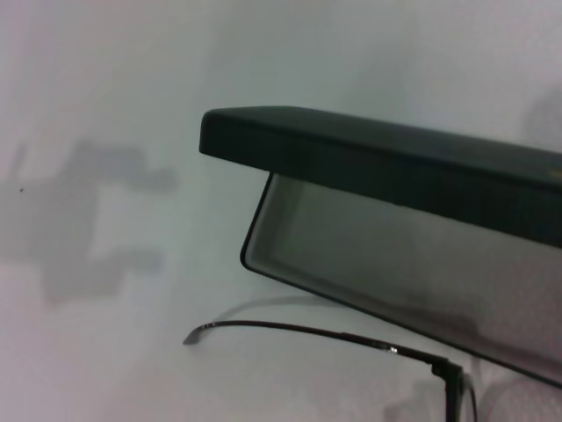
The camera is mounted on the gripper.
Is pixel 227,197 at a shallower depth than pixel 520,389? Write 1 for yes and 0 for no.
0

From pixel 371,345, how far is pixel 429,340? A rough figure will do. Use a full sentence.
Going straight from pixel 371,345 to pixel 429,340 covers 22 mm.

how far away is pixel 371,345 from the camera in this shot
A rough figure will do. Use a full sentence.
Pixel 371,345 sits 207 mm from the camera.

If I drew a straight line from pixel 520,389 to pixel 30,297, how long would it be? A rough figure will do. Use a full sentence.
The actual distance between pixel 520,389 and pixel 30,297 is close to 236 mm.

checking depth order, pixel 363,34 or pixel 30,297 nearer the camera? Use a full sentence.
Depth-wise, of pixel 363,34 and pixel 30,297, the nearer is pixel 363,34.

